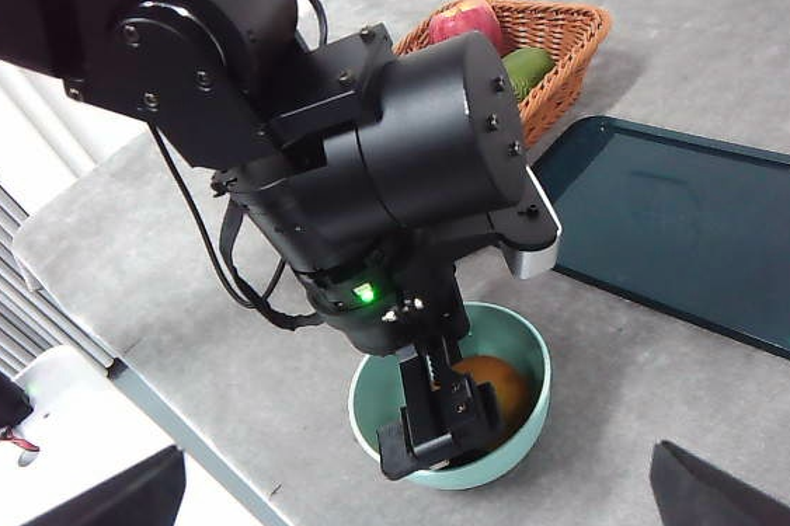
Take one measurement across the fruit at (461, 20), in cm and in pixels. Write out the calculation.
True size ≈ 6.4 cm
Edges: (434, 16), (500, 27)
Apparent size = √((500 − 434)² + (27 − 16)²) = 67 px
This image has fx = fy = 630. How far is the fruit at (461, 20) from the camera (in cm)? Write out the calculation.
Distance = focal length × true size / apparent size = 630 × 6.4 / 67 = 60.2 cm
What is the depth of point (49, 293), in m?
0.643
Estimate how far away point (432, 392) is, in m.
0.308
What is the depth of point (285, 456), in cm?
43.1
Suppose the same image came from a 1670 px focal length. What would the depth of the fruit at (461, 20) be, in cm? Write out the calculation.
Distance = focal length × true size / apparent size = 1670 × 6.4 / 67 = 159.5 cm
